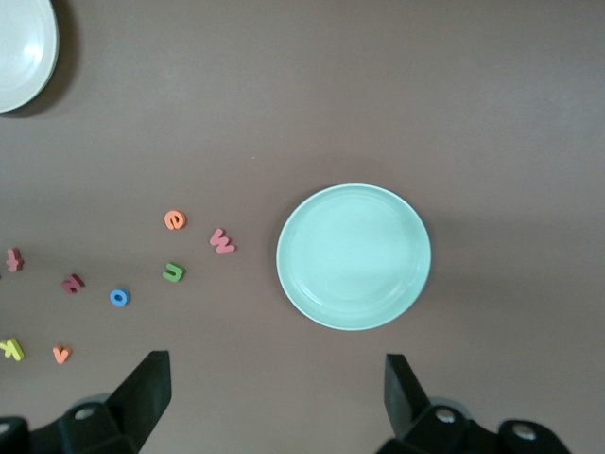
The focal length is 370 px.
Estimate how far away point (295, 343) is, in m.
0.531
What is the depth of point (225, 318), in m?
0.527
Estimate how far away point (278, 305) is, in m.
0.519
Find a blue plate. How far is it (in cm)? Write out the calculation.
Pixel: (354, 246)
Edges: (277, 256), (430, 256)
Size in pixels = 430 - 277 = 153 px
Real size ≈ 19.7 cm
Depth = focal length × real size / size in pixels = 370 × 19.7 / 153 = 47.6 cm
